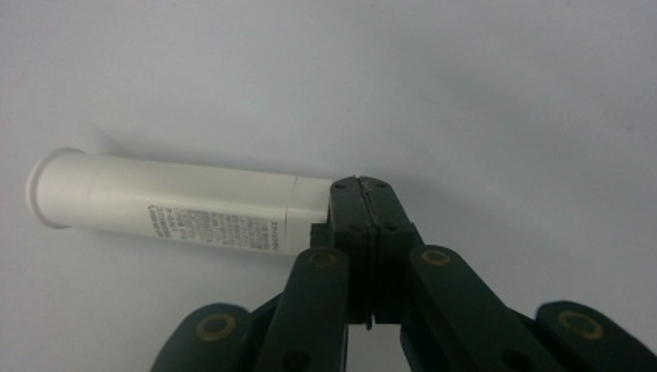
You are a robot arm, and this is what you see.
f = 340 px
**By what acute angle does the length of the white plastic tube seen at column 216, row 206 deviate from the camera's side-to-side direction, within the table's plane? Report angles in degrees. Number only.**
6

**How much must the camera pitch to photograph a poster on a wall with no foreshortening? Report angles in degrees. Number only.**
85

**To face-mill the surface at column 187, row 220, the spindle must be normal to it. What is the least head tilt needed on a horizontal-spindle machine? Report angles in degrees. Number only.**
61

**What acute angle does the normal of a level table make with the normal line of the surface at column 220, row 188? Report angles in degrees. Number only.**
37

